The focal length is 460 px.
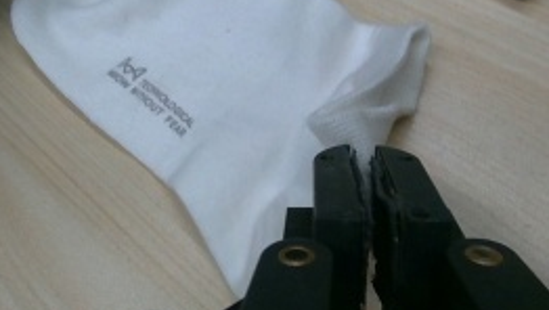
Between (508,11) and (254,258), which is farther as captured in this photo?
(508,11)

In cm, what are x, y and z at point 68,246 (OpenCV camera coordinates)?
(-6.4, 2.8, 14.9)

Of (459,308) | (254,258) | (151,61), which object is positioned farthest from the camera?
(151,61)

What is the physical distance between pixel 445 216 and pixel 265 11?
0.115 metres

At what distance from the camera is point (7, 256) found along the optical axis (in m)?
0.153

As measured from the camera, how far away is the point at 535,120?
0.408 feet

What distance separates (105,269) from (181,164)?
38mm

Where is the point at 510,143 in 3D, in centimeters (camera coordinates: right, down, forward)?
(6.7, -0.3, 12.4)

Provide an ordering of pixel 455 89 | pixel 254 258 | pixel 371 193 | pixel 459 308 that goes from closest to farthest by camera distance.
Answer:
1. pixel 459 308
2. pixel 371 193
3. pixel 254 258
4. pixel 455 89

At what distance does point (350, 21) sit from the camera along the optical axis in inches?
5.92

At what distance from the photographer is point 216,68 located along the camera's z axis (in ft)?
0.520

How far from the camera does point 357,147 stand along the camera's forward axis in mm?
105

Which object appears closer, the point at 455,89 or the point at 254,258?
the point at 254,258

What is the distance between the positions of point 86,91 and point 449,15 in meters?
0.130

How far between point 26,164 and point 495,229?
0.504ft

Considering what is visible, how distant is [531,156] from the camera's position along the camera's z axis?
12.1 cm

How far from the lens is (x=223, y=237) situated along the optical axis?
13.1 cm

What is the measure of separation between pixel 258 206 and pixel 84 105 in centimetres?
8.6

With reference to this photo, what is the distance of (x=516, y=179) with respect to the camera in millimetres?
119

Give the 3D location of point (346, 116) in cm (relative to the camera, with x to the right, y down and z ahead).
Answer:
(1.7, -0.9, 10.7)

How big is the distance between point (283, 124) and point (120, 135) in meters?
0.059

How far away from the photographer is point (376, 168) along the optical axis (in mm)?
92

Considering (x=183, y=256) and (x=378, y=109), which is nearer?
(x=378, y=109)
